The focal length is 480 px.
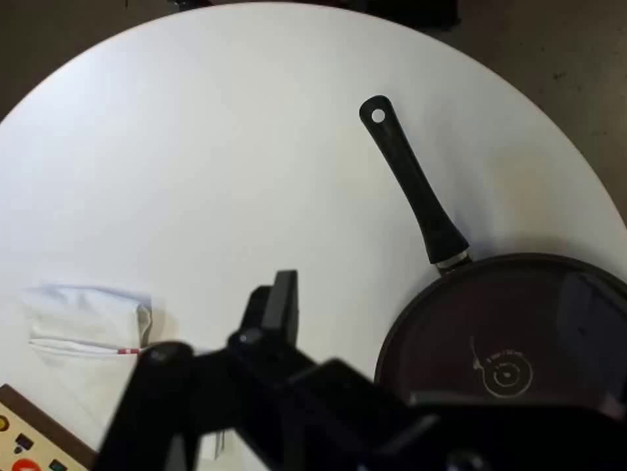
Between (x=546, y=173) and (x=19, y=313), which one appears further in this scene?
(x=19, y=313)

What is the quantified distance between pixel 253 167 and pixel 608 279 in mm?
390

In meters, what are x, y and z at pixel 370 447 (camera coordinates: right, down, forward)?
(0.009, 0.035, 0.078)

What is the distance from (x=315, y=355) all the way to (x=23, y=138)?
43.8 cm

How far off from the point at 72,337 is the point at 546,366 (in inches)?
22.24

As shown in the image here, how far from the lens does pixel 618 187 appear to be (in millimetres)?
1134

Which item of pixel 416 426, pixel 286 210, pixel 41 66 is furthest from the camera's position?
pixel 41 66

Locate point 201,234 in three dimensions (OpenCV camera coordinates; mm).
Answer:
(-134, -1, 585)

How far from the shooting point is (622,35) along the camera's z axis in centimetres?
107.3

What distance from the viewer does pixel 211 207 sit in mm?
576

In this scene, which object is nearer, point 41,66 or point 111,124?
point 111,124

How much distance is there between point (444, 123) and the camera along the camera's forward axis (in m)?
0.504

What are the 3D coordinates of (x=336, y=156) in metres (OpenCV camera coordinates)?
(0.026, -0.088, 0.537)

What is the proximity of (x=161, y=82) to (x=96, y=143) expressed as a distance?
109 mm

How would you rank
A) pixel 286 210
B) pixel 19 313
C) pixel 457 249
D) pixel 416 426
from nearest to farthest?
pixel 416 426 < pixel 457 249 < pixel 286 210 < pixel 19 313

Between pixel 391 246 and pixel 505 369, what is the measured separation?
0.189 m

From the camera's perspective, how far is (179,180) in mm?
576

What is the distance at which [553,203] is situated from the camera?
0.499m

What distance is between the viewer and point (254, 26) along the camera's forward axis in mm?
526

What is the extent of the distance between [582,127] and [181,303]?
1018mm

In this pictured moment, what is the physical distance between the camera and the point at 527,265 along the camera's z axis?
19.06 inches

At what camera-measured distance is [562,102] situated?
1.119 m

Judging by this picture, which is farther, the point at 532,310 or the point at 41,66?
the point at 41,66
